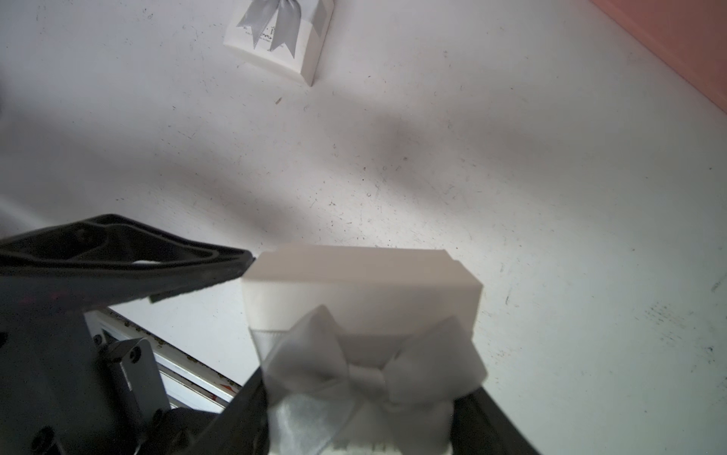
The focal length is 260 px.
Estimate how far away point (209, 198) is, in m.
0.270
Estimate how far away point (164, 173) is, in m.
0.271
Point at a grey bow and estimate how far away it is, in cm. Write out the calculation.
Pixel: (319, 387)
Edges: (263, 380), (482, 380)
Apparent span = 482 - 263 = 219 px
Actual span ≈ 6.4 cm
Depth = focal length · actual span / apparent span = 260 · 6.4 / 219 = 7.6 cm
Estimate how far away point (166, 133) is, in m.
0.266
